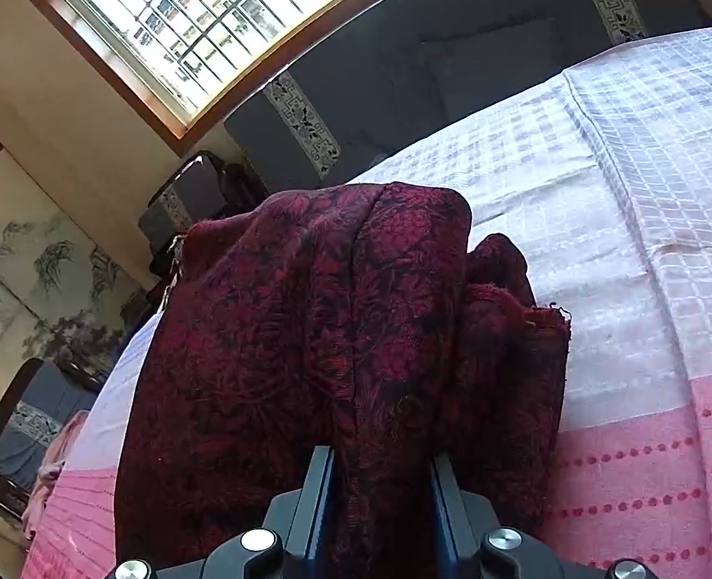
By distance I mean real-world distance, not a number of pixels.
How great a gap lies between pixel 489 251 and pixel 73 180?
224.0 centimetres

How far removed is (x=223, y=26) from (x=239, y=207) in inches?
34.31

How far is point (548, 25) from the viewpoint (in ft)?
2.70

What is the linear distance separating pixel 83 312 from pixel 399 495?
216.6 centimetres

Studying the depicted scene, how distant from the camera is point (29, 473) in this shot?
112.8 cm

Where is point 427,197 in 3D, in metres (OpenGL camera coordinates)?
(0.024, 0.033, -0.145)

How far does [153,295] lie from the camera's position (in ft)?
5.44

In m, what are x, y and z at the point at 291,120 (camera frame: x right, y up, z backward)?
(-0.212, 0.556, -1.299)

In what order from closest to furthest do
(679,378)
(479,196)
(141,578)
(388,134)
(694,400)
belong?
1. (141,578)
2. (694,400)
3. (679,378)
4. (479,196)
5. (388,134)

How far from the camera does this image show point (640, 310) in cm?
15.5

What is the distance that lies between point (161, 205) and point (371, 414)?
1.80m

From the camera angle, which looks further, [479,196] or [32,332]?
[32,332]

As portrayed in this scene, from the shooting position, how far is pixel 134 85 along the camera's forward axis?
1486 millimetres

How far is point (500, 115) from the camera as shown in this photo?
41.3 centimetres

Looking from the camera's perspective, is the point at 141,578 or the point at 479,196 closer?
the point at 141,578

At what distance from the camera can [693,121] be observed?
0.21 m

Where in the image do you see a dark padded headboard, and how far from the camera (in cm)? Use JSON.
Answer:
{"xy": [380, 56], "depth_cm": 108.3}

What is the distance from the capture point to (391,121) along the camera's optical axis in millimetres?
1181
